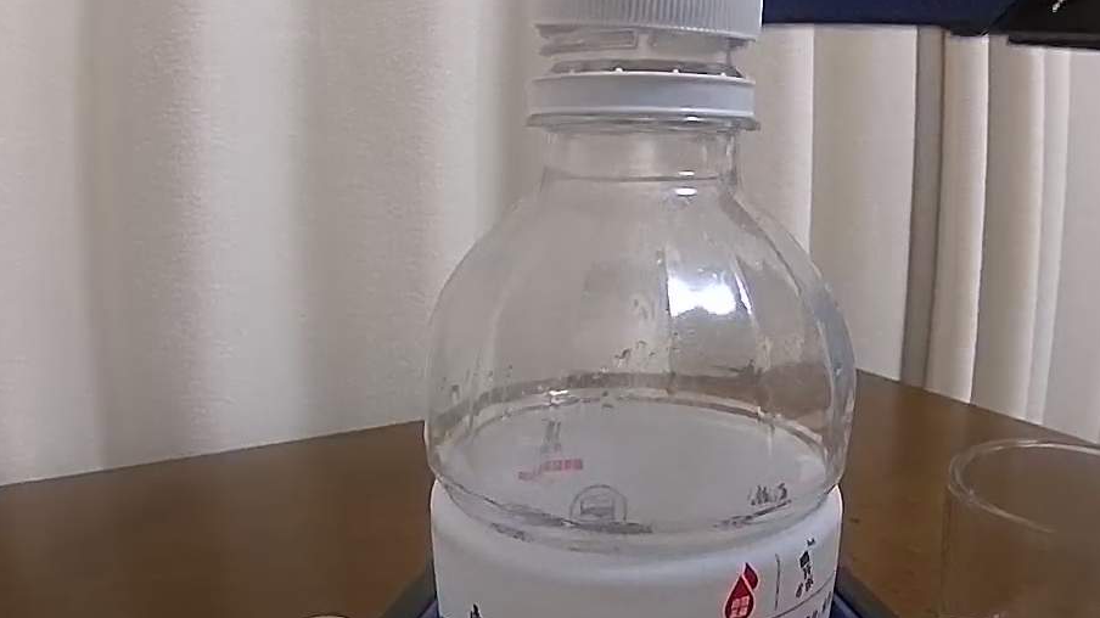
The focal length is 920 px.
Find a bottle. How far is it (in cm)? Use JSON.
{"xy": [641, 363], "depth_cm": 11.1}
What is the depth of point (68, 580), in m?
0.327
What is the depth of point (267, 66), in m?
0.459
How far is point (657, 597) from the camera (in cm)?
11.5
